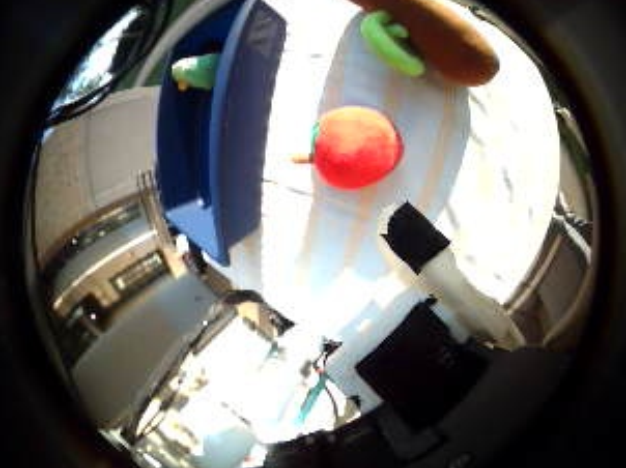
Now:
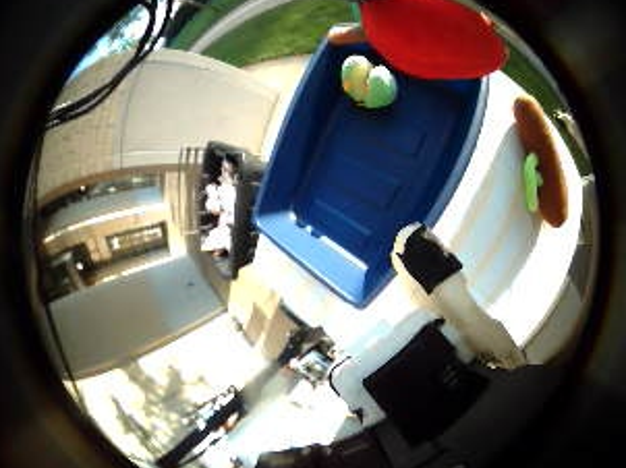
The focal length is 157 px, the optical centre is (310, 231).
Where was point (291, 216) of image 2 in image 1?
[197, 203]
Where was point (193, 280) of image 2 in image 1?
[199, 293]
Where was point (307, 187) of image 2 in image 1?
[201, 172]
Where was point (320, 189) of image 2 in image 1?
[206, 170]
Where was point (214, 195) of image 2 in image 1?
hidden
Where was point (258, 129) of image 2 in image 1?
hidden
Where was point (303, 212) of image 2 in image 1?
[205, 194]
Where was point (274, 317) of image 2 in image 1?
hidden
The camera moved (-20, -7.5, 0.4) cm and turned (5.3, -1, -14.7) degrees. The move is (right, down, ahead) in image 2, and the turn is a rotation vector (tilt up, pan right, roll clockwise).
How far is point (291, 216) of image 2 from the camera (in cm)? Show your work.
Same point in image 1: (197, 203)
Lens distortion: too large to triangulate
Estimated depth ≈ 34.2 cm
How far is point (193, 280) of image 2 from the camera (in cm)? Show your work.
Same point in image 1: (199, 293)
Lens distortion: too large to triangulate
Estimated depth ≈ 303.4 cm
